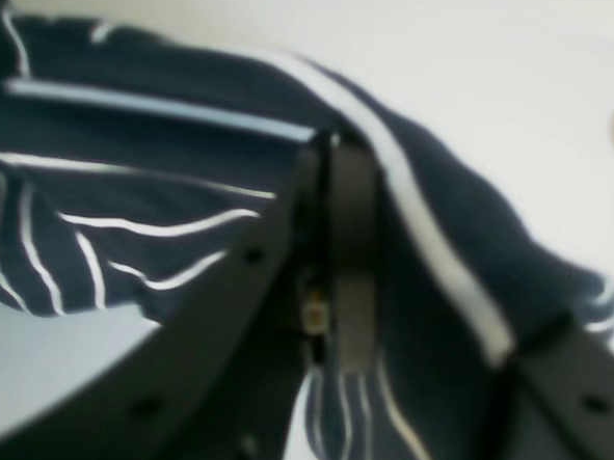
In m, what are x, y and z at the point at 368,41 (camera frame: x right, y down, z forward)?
(0.056, -0.171, 0.504)

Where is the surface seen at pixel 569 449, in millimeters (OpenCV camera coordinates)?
(26, 22, 55)

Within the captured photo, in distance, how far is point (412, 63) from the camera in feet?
1.64

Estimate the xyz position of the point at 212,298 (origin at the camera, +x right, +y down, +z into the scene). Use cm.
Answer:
(-1.2, 0.9, 7.9)

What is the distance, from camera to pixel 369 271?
0.10 meters

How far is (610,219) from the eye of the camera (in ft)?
1.54

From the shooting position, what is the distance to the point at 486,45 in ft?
1.68

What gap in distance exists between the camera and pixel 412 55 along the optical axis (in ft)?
1.65

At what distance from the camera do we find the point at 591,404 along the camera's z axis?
0.197 feet

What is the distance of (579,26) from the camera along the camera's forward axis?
51.3cm

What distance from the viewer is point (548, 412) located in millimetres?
59

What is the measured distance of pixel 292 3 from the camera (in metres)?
0.51
